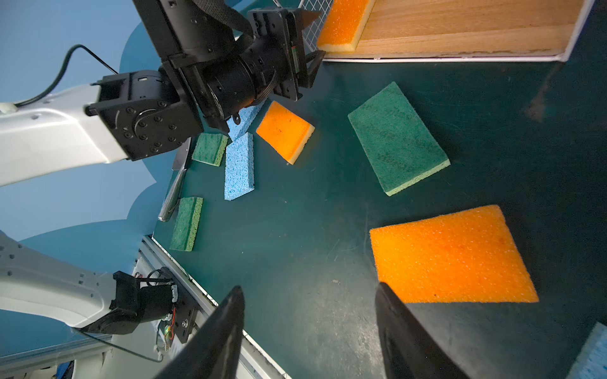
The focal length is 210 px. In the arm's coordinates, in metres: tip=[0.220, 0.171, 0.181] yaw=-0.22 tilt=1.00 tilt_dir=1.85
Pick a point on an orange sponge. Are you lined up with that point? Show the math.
Orange sponge: at (447, 258)
Spot straight below the gripper: (398, 281)
Offset right in the picture ≈ 0.046 m
Offset up in the picture ≈ 0.019 m
Picture right, in the arm's axes = (cos(yaw), sin(yaw)) = (cos(-0.22), sin(-0.22)) = (0.976, -0.218)
Picture up, in the arm's axes = (-sin(yaw), cos(yaw)) = (0.218, 0.976)
Move = offset right × picture right + offset up × picture up = 0.046 × (0.976, -0.218) + 0.019 × (0.218, 0.976) = (0.049, 0.009) m
New position = tip + move = (0.220, 0.171) + (0.049, 0.009) = (0.269, 0.180) m
Length of the move = √(0.049² + 0.009²) = 0.050 m
Lined up (within 0.02 m)? 0.050 ≥ 0.02, so no
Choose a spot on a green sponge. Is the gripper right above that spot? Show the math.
Green sponge: at (405, 155)
Spot straight below the gripper: (398, 281)
Offset right in the picture ≈ 0.026 m
Offset up in the picture ≈ 0.121 m
Picture right, in the arm's axes = (cos(yaw), sin(yaw)) = (cos(-0.22), sin(-0.22)) = (0.976, -0.218)
Picture up, in the arm's axes = (-sin(yaw), cos(yaw)) = (0.218, 0.976)
Move = offset right × picture right + offset up × picture up = 0.026 × (0.976, -0.218) + 0.121 × (0.218, 0.976) = (0.052, 0.112) m
New position = tip + move = (0.220, 0.171) + (0.052, 0.112) = (0.272, 0.283) m
Length of the move = √(0.052² + 0.112²) = 0.123 m
Lined up (within 0.02 m)? 0.123 ≥ 0.02, so no
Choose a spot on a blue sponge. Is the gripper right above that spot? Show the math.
Blue sponge: at (239, 152)
Spot straight below the gripper: (398, 281)
Offset right in the picture ≈ -0.292 m
Offset up in the picture ≈ 0.225 m
Picture right, in the arm's axes = (cos(yaw), sin(yaw)) = (cos(-0.22), sin(-0.22)) = (0.976, -0.218)
Picture up, in the arm's axes = (-sin(yaw), cos(yaw)) = (0.218, 0.976)
Move = offset right × picture right + offset up × picture up = -0.292 × (0.976, -0.218) + 0.225 × (0.218, 0.976) = (-0.236, 0.283) m
New position = tip + move = (0.220, 0.171) + (-0.236, 0.283) = (-0.016, 0.454) m
Length of the move = √((-0.236)² + 0.283²) = 0.368 m
Lined up (within 0.02 m)? 0.368 ≥ 0.02, so no
